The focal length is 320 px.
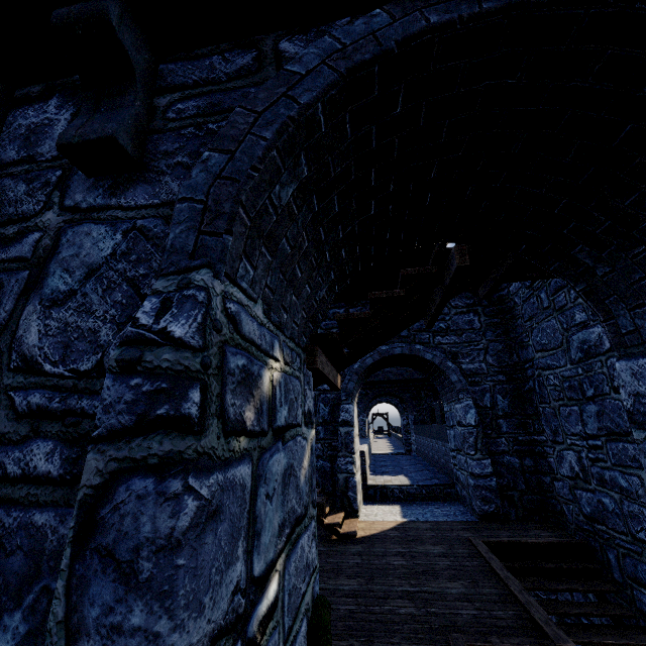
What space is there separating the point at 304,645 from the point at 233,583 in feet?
4.84

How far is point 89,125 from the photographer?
157 cm

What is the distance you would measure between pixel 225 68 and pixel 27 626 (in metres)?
2.62

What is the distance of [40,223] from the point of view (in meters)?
1.68

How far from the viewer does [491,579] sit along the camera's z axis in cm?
479

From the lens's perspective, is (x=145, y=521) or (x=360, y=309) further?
(x=360, y=309)

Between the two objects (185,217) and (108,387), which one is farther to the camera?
(185,217)

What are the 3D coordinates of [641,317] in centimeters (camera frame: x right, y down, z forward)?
(255, -4, 259)

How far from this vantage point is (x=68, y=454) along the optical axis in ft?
4.20

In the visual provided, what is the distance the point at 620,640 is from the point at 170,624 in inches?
273

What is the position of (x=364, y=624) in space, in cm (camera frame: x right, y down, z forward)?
(50, 358, 384)

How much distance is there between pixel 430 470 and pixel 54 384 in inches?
539

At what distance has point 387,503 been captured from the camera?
966 centimetres

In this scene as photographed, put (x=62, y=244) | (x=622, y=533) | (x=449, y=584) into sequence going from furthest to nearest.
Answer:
(x=622, y=533)
(x=449, y=584)
(x=62, y=244)

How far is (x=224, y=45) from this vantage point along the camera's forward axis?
1875 millimetres

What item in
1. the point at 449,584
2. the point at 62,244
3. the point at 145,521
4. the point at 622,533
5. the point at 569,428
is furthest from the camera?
the point at 569,428

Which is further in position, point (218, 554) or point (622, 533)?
point (622, 533)

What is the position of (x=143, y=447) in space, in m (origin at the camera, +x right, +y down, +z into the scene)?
(-0.57, 0.40, 1.03)

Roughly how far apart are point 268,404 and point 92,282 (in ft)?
3.48

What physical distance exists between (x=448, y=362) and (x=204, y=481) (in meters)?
8.56

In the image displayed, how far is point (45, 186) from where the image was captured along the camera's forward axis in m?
1.76

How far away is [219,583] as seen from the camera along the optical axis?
1.14m

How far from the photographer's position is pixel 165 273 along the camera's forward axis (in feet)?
4.53
